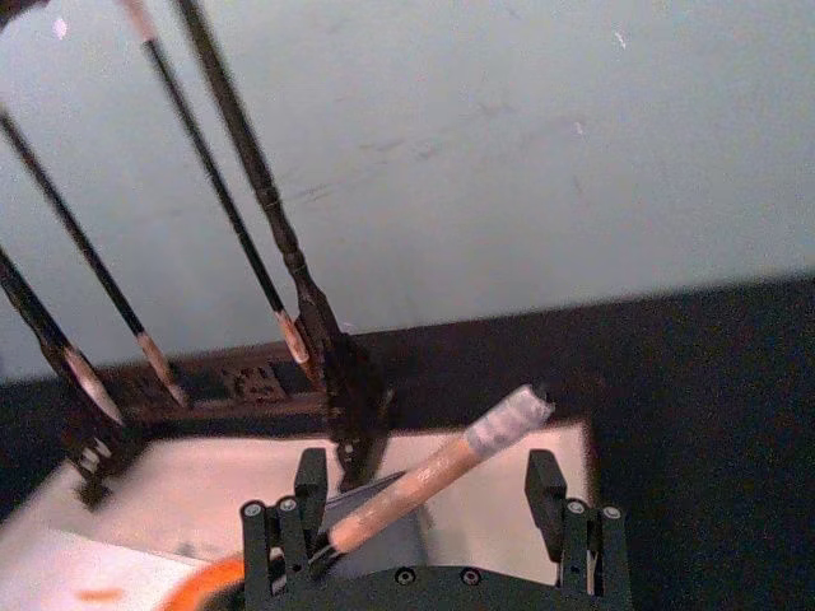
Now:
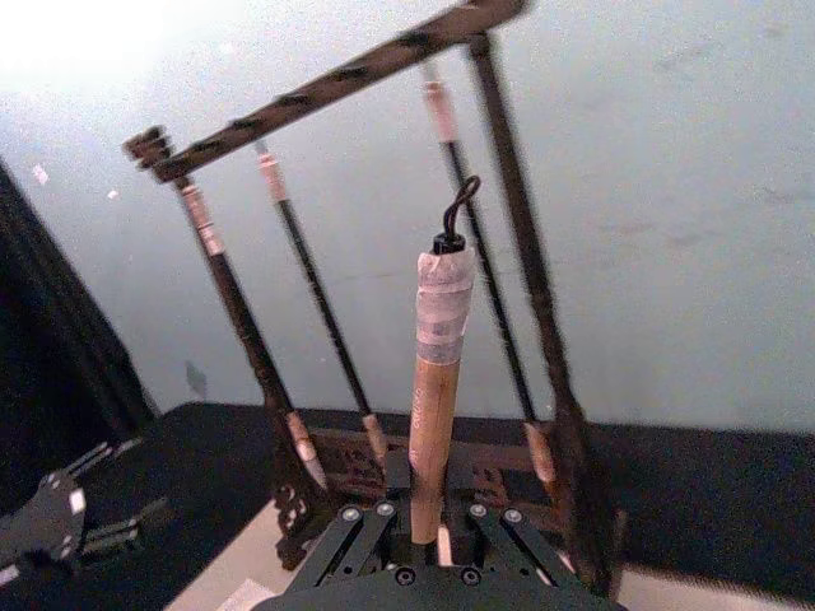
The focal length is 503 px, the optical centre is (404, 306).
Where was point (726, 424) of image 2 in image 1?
[483, 313]
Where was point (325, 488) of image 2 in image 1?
[124, 424]
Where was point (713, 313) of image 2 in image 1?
[459, 217]
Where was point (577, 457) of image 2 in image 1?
[324, 337]
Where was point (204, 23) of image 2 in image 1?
out of view
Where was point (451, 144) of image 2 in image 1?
[150, 42]
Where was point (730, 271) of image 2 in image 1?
[465, 178]
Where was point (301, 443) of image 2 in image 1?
[85, 380]
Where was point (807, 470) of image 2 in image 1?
[532, 336]
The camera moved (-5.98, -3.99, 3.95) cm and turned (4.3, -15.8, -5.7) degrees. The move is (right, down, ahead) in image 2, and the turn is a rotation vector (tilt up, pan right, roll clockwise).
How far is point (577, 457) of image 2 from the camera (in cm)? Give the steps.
Match in image 1: (324, 337)
Lens distortion: small
Without the rotation = (324, 337) rotated by (-4.3, 15.8, 5.7) degrees = (459, 374)
Disparity in x = 459 - 577 = -118 px
Pixels from centre = 459 - 404 = 55 px
Depth = (focal length * move right - pixels from centre * move ahead) / disparity = (503 * (-5.98) - 55 * 3.95) / (-118) = (-3007.94 - 217.25) / (-118) = -3225.19 / (-118) = 27.3 cm
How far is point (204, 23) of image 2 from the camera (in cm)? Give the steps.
Match in image 1: out of view, so can't triangulate
Estimated depth: about 51.0 cm
